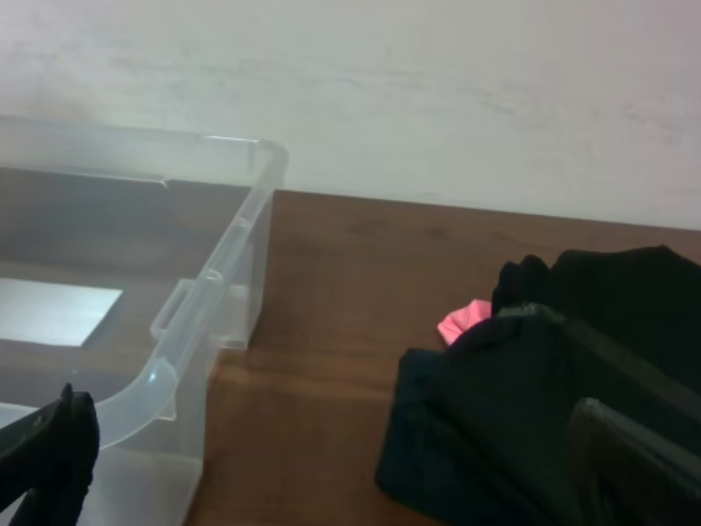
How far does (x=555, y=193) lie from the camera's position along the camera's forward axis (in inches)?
24.45

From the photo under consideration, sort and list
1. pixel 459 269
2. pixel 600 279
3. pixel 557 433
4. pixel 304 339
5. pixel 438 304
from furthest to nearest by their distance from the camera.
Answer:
pixel 459 269 → pixel 438 304 → pixel 304 339 → pixel 600 279 → pixel 557 433

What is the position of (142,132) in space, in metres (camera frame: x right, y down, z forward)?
(-0.157, -0.099, 0.350)

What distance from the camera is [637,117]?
57.1 centimetres

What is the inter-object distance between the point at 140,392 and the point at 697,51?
2.152ft

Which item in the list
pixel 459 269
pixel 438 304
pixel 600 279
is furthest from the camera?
pixel 459 269

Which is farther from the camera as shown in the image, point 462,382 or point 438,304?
point 438,304

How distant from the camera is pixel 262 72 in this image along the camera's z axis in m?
0.554

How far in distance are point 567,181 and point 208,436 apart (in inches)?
20.89

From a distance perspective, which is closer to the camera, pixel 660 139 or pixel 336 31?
pixel 336 31

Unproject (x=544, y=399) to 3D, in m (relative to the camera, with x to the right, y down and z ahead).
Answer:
(0.087, 0.062, 0.217)

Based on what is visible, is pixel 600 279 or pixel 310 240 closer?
pixel 600 279

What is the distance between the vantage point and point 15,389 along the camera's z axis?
0.298 metres

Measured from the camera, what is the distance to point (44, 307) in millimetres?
359

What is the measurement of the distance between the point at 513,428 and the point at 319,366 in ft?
0.561

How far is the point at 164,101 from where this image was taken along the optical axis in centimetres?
57.4

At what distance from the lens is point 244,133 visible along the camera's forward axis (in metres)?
0.592

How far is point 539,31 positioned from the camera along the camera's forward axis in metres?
0.527

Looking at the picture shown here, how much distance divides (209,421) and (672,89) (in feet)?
1.991

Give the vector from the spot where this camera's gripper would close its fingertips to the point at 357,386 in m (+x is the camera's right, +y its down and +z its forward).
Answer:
(0.008, 0.053, 0.243)

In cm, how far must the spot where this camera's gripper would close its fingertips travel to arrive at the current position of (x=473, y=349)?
15.7

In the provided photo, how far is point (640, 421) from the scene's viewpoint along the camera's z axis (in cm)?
21.9

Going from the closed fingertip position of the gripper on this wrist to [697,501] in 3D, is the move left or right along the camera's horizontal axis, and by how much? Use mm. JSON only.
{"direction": "right", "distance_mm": 50}

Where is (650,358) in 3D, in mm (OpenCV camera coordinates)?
(149, 47, 239)

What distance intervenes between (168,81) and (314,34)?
0.186m

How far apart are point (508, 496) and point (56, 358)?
11.80 inches

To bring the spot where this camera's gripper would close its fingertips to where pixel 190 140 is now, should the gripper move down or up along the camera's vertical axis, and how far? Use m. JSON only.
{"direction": "up", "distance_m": 0.126}
